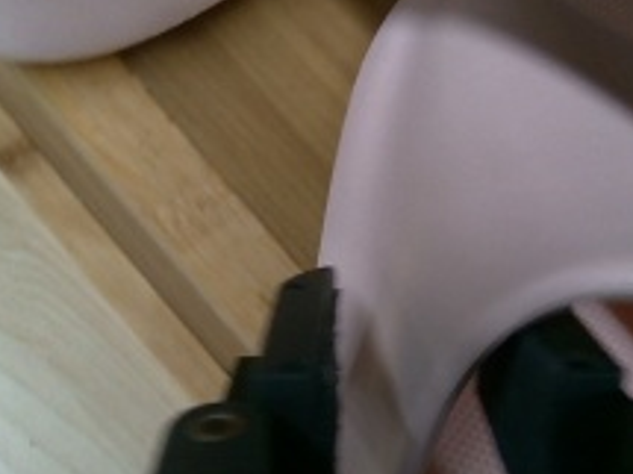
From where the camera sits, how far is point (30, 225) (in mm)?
332

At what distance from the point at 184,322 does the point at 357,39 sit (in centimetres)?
19.1

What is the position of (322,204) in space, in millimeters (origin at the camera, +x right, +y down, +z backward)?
(2, -8, -161)

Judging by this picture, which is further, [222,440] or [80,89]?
[80,89]

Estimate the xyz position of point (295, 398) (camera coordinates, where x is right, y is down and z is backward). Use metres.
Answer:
(-0.002, 0.019, -0.075)

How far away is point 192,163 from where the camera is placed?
156 millimetres

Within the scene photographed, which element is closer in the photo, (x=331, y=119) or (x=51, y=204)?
(x=331, y=119)

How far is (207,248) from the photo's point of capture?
149 mm

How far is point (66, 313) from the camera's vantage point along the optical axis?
0.32 metres

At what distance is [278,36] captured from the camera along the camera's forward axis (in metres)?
0.18

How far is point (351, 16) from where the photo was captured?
0.18 metres

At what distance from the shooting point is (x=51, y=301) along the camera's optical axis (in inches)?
12.66

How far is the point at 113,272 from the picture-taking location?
1.079ft

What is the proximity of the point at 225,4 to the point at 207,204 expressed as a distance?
5.9 cm

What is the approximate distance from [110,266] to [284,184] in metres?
0.20

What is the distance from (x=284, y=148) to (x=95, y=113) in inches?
1.76

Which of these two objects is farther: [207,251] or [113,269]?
[113,269]

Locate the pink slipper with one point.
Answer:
(613, 169)
